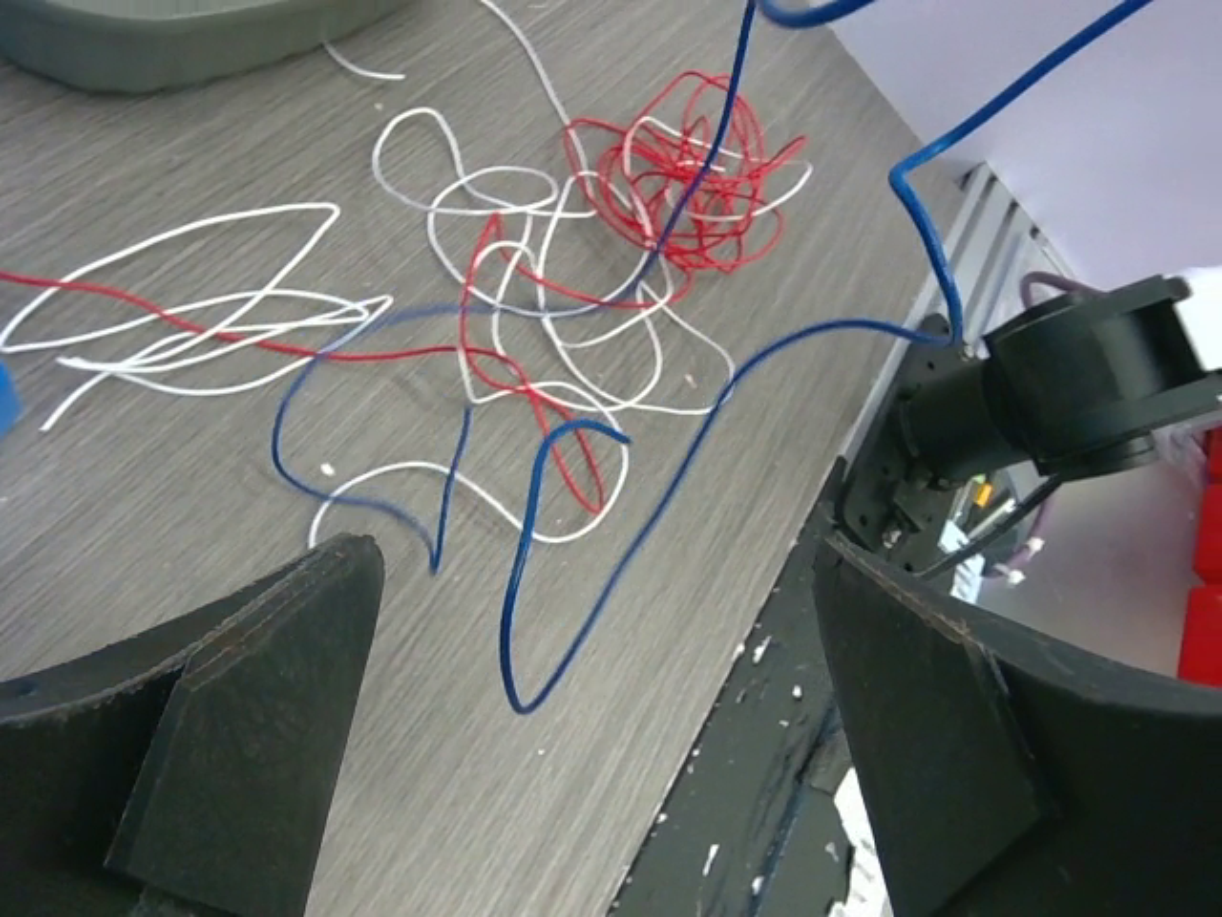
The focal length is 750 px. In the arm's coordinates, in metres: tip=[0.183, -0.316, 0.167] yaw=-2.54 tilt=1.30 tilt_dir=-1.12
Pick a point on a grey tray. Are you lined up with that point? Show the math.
Grey tray: pixel (100, 46)
Spot straight below the gripper: (395, 650)
Gap right in the image: about -0.127 m
Gap up in the image: about 0.175 m
Image right, in the arm's axes = (cos(yaw), sin(yaw)) = (cos(-2.54), sin(-2.54)) = (-0.824, -0.566)
Image up, in the arm's axes = (-sin(yaw), cos(yaw)) = (0.566, -0.824)
Move = gap right * image right + gap up * image up = -0.127 * (-0.824, -0.566) + 0.175 * (0.566, -0.824) = (0.204, -0.072) m
New position = tip + move = (0.183, -0.316) + (0.204, -0.072) = (0.387, -0.388) m
Distance to move = sqrt(0.204^2 + (-0.072)^2) = 0.216 m
Lined up (within 0.02 m)? 0.216 >= 0.02, so no
